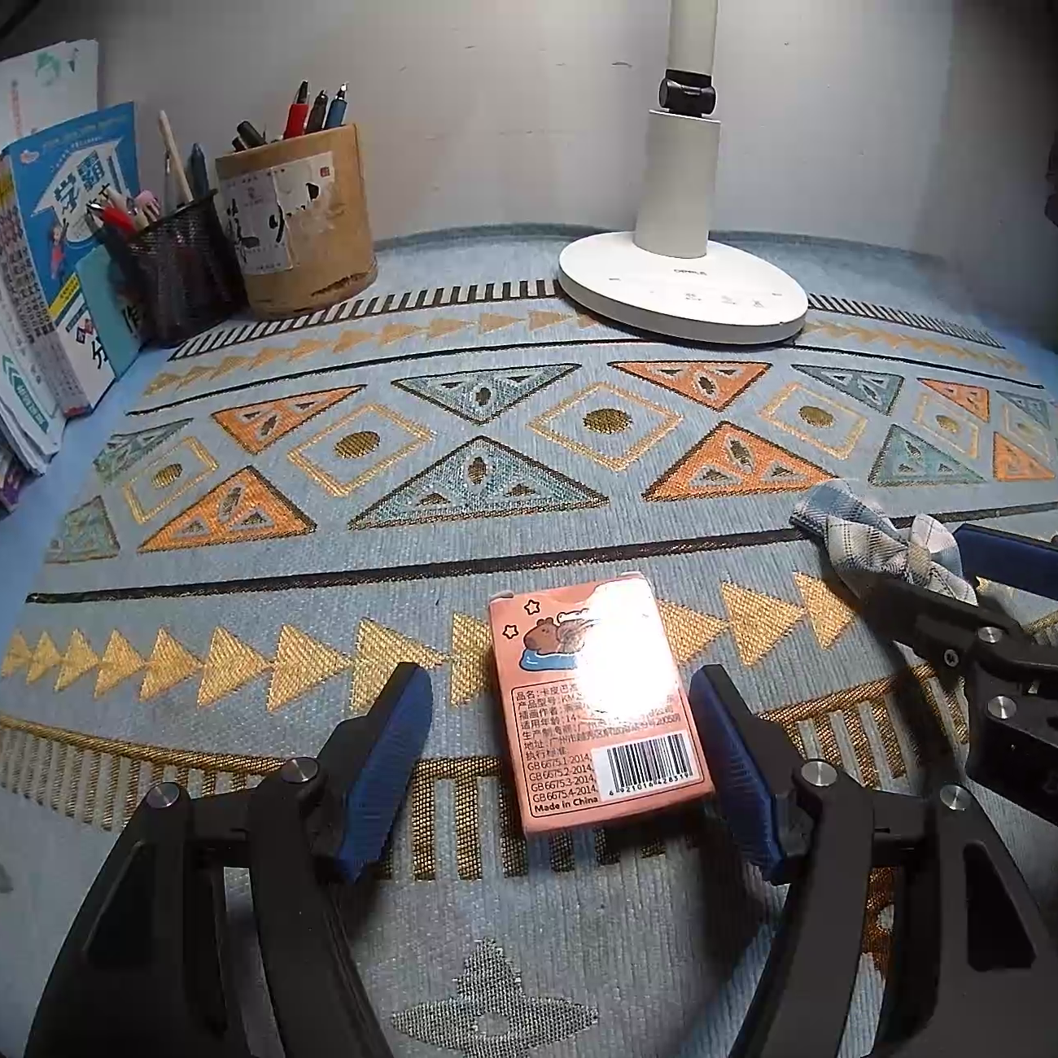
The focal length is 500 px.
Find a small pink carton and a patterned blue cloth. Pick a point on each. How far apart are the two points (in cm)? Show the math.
Small pink carton: pixel (605, 744), depth ≈ 9.7 cm
Patterned blue cloth: pixel (863, 541), depth ≈ 14.1 cm
Offset in the image plane ≈ 9.9 cm
Depth offset = 14.1 − 9.7 = 4.4 cm
Straight-line distance = √(offset in the image plane² + depth offset²) = √(9.9² + 4.4²) = 10.8 cm
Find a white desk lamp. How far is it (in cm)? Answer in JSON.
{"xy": [659, 277], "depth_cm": 25.8}
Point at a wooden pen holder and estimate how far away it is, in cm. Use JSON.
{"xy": [298, 211], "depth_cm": 21.7}
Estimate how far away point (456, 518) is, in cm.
16.3
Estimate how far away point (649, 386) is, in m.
0.21
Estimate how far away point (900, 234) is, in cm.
32.4
